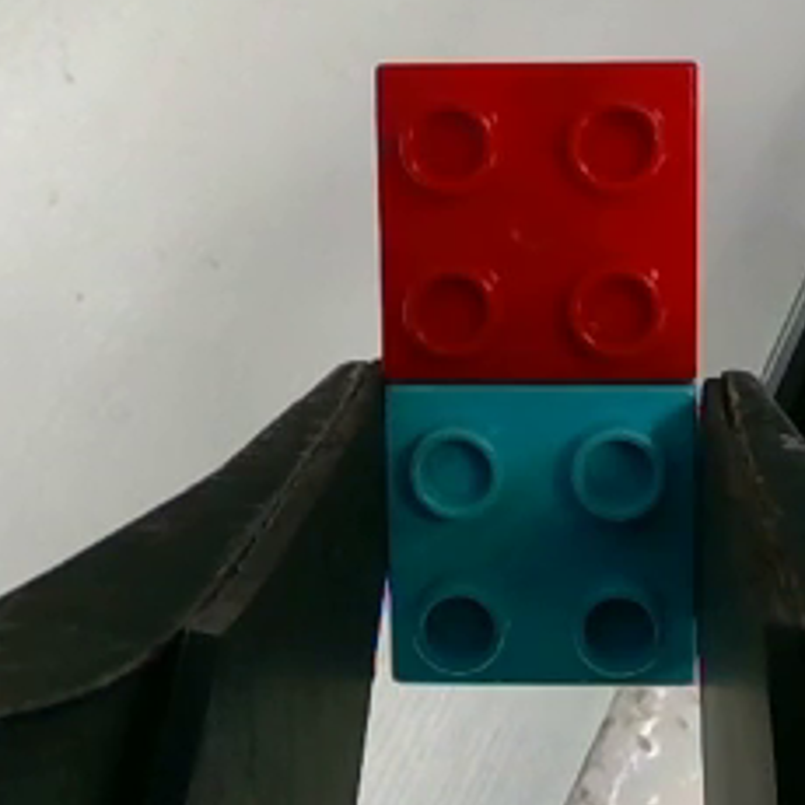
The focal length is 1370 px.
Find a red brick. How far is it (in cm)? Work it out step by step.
Position in the image: (544, 222)
Edge pixels: (539, 64), (539, 379)
Span in pixels = 379 - 64 = 315 px
Actual span ≈ 3.0 cm
Depth = focal length * actual span / span in pixels = 1370 * 3.0 / 315 = 13.0 cm
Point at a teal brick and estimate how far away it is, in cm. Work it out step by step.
Position in the image: (544, 533)
Edge pixels: (540, 386), (540, 680)
Span in pixels = 680 - 386 = 294 px
Actual span ≈ 2.9 cm
Depth = focal length * actual span / span in pixels = 1370 * 2.9 / 294 = 13.5 cm
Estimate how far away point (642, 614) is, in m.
0.135
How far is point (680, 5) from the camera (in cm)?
57.5
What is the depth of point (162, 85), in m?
0.409
